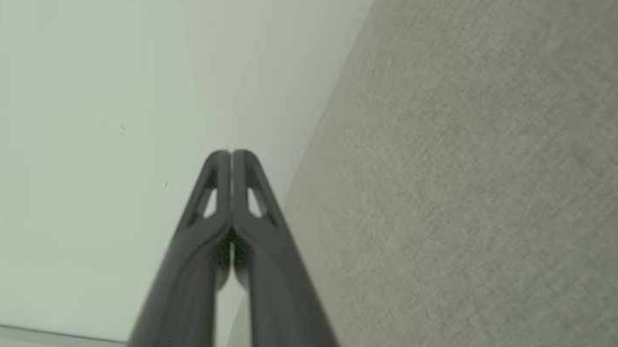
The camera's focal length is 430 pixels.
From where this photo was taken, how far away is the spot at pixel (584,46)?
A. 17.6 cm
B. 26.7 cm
A
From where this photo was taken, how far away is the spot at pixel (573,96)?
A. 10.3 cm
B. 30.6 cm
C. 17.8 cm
C
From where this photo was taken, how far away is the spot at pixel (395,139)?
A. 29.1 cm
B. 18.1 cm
A
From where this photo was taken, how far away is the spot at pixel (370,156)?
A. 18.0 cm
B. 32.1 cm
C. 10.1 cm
B
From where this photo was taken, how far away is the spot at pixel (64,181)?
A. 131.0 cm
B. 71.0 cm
B
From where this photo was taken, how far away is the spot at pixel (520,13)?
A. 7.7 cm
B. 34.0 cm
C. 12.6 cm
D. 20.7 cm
D
